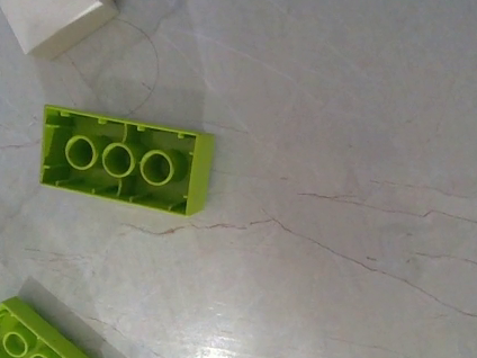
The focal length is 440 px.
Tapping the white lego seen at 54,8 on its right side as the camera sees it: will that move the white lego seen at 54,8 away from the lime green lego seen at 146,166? yes
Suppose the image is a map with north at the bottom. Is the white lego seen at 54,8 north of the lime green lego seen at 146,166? no
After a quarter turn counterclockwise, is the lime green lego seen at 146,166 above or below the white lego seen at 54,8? above
